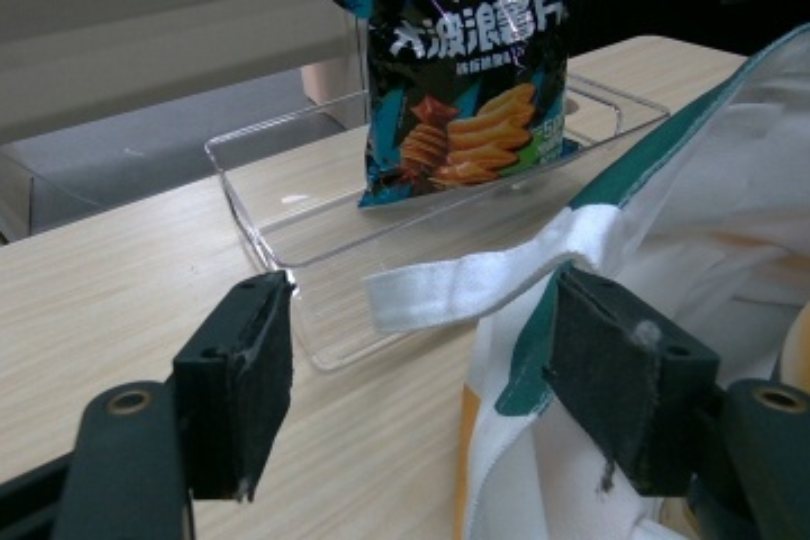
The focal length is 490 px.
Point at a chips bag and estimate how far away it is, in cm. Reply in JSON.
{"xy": [469, 55], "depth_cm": 28.9}
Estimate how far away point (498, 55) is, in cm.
29.2
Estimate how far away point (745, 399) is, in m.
0.063
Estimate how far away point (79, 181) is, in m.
1.736
